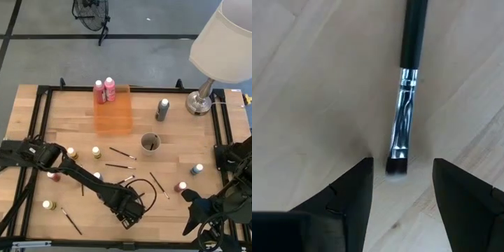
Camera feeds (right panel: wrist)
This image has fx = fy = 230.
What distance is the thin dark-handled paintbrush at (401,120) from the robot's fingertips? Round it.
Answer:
1 inch
